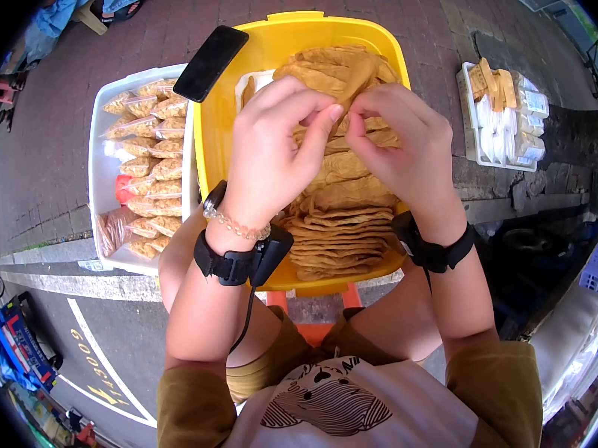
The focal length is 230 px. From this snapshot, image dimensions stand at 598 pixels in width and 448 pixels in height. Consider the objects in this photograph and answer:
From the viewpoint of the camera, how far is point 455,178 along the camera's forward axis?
27.30 inches

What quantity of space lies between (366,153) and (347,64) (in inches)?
14.74

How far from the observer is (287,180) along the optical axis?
16.3 centimetres

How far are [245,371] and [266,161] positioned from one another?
0.34m

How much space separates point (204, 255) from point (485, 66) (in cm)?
91.8

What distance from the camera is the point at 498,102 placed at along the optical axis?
469 mm

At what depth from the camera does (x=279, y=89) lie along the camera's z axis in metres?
0.14

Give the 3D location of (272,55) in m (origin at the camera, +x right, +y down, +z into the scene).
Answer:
(-0.073, -0.432, 0.467)

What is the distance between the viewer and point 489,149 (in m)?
0.54

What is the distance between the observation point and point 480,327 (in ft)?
0.63

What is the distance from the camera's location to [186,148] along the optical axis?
0.49 m

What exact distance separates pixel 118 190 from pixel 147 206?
0.687ft

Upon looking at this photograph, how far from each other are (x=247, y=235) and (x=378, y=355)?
33.1cm

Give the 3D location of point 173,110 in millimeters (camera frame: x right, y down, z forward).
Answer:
(-344, -309, 501)

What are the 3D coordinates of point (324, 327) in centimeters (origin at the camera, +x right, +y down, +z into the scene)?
(6.6, 27.4, 56.3)

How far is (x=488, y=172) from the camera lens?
67.4 centimetres

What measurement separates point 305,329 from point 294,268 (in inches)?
7.54

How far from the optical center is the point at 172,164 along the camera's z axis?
20.96 inches
